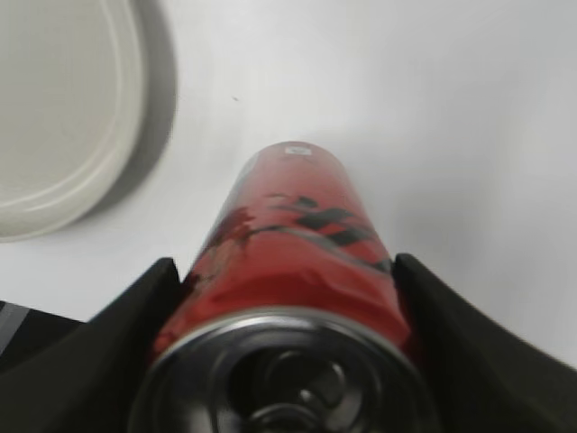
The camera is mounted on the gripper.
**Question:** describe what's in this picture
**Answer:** A shiny red can-like object sits between black gripper fingers over a white surface, with part of a pale round dish at the upper left.

**Question:** Which one is more distant from the lens: the spot at pixel [16, 57] or the spot at pixel [112, 273]?
**Answer:** The spot at pixel [112, 273].

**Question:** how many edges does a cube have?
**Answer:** 12 edges

**Question:** what depth is the can near [288, 244] at
**Answer:** ~92mm.

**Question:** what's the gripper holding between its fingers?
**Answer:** A shiny red can-like object is between the gripper's black fingers.

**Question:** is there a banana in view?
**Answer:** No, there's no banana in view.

